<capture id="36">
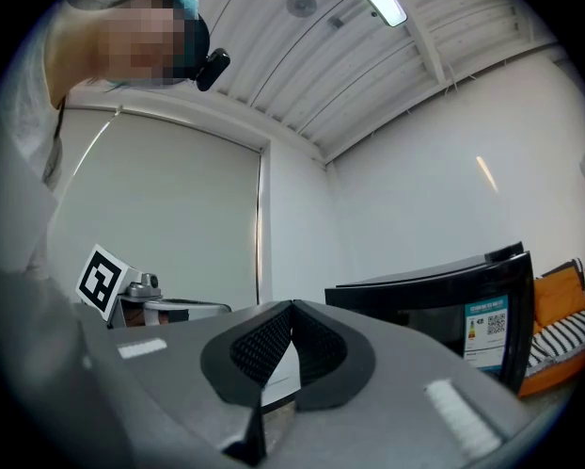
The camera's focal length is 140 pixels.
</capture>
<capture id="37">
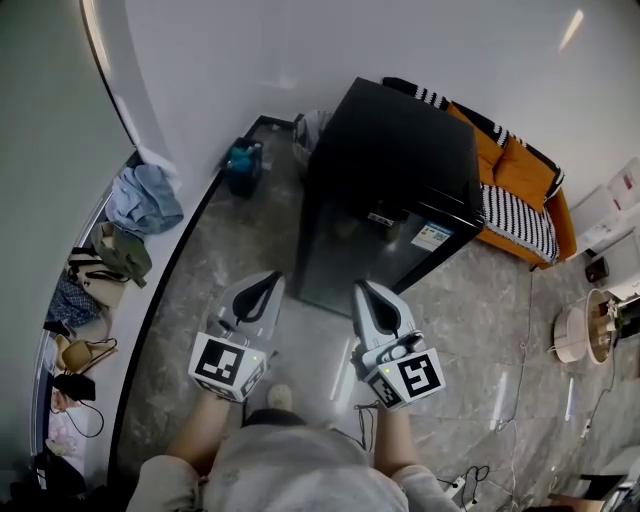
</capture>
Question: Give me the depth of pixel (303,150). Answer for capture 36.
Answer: about 2.08 metres

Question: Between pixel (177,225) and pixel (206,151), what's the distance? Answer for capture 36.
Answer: about 0.94 metres

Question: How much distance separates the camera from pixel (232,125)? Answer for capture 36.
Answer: about 1.41 metres

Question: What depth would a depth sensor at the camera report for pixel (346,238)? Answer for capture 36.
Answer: about 1.87 metres

